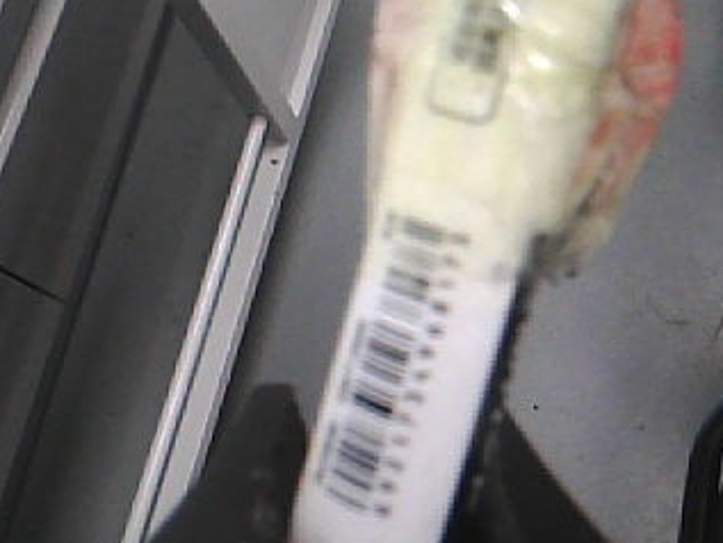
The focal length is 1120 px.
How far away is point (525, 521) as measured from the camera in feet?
0.291

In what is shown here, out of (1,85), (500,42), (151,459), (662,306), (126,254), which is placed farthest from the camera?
(126,254)

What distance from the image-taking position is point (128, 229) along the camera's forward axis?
45.20 inches

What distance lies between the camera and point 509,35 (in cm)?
8.1

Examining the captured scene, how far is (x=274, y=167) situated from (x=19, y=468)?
19.40 inches

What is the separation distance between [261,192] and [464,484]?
626mm

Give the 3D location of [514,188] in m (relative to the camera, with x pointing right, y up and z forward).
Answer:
(0.011, 0.006, 0.083)

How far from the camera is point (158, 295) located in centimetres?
112.8

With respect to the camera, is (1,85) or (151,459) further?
(151,459)

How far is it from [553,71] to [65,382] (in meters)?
1.086

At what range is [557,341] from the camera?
107.6cm

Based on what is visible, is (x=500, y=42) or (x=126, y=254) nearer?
(x=500, y=42)

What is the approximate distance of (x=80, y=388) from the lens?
111.4 centimetres

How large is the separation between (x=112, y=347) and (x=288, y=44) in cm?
51.6

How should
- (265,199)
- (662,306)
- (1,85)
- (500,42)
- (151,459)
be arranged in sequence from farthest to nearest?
1. (662,306)
2. (265,199)
3. (151,459)
4. (1,85)
5. (500,42)

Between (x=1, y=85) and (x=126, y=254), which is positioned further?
(x=126, y=254)

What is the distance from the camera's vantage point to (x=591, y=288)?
3.550 ft

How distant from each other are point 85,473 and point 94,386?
3.16 inches

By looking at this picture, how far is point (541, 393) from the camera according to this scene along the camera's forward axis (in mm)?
1067

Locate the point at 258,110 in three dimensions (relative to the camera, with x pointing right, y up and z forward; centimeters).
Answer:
(-6.2, 9.7, 67.1)

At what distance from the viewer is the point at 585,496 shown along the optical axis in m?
1.037

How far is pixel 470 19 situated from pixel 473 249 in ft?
0.056

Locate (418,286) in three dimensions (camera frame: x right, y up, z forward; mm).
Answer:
(4, -1, 84)
